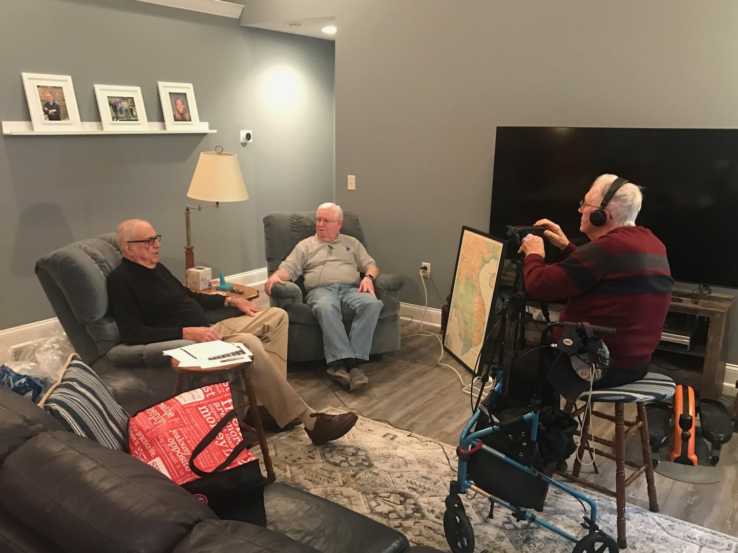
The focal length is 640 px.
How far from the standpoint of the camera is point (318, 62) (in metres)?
6.23

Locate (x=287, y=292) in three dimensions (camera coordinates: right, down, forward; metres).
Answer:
(-0.49, 0.10, 3.82)

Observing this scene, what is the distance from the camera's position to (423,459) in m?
2.90

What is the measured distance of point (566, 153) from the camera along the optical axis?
3826mm

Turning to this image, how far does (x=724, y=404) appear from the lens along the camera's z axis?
3.54m

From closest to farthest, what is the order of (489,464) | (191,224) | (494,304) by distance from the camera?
(489,464) < (494,304) < (191,224)

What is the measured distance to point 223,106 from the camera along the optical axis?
538cm

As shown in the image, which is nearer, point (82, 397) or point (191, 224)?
point (82, 397)

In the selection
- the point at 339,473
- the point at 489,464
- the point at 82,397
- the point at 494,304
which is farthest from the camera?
the point at 494,304

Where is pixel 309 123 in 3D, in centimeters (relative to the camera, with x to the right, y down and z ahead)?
(-58, -150, 625)

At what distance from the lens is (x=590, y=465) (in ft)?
9.54

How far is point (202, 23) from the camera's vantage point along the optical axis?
5.11 metres

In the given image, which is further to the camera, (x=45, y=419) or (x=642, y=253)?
(x=642, y=253)

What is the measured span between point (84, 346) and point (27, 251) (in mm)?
1538

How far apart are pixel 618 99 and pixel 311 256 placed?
6.90 ft

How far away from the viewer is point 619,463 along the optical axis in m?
2.33

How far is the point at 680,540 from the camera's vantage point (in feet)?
7.77

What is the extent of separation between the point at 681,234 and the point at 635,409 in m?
1.01

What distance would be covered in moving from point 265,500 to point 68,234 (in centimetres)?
327

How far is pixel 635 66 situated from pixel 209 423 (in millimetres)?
3181

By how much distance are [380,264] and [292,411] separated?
222 cm

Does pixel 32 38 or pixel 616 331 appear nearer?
pixel 616 331

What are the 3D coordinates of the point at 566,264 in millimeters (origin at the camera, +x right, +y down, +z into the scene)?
(729, -45, 2355)
